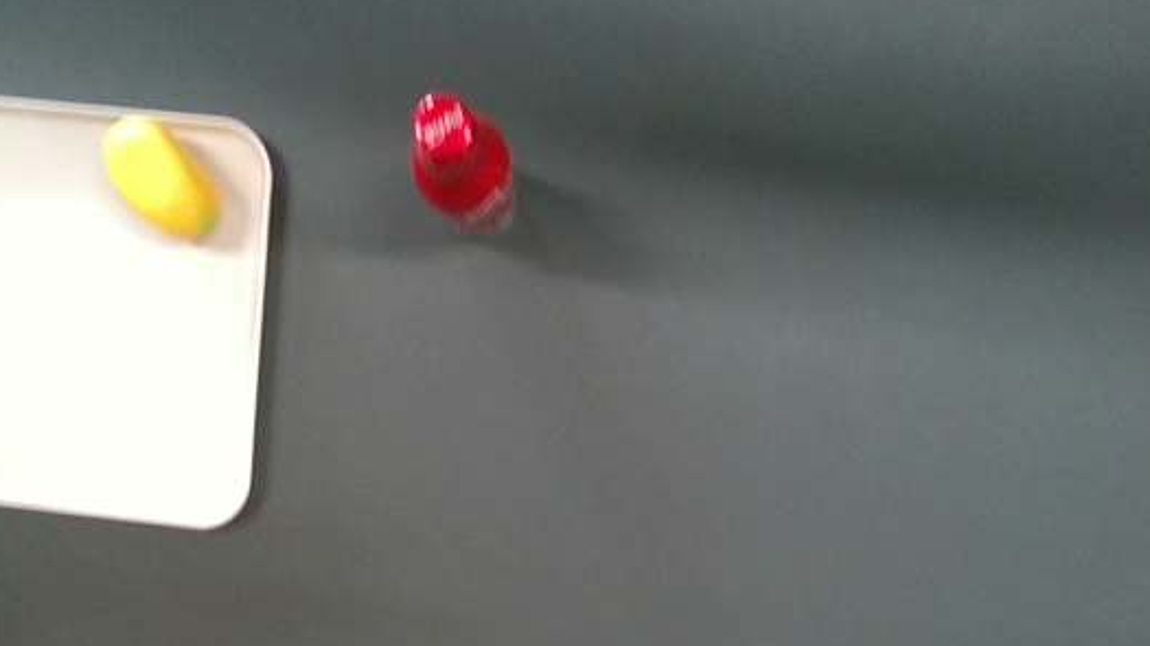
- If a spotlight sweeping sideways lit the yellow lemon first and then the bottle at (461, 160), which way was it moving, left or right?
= right
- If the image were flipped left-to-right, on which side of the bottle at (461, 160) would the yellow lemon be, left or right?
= right
